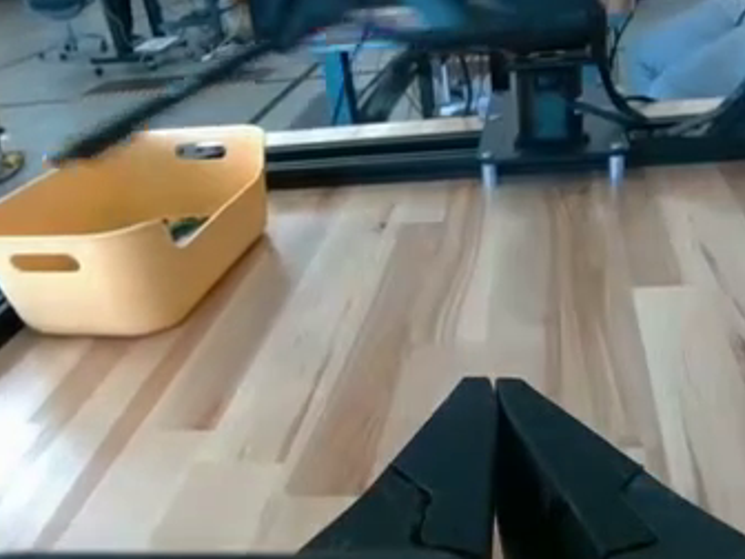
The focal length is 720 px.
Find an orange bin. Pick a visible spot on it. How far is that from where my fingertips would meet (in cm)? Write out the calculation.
Where the fingertips would meet: pixel (503, 415), depth: about 11.0 cm
Orange bin: pixel (105, 247), depth: about 41.7 cm
Ahead = object depth - fingertip depth = 41.7 - 11.0 = 30.7 cm
Right of the fingertips: about -20.4 cm
Down from the fingertips: about -4.4 cm
Distance = sqrt(ahead^2 + right^2 + down^2) = sqrt(30.7^2 + (-20.4)^2 + (-4.4)^2) = 37.1 cm
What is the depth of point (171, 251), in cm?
44.2
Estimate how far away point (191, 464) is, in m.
0.351
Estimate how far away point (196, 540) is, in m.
0.307
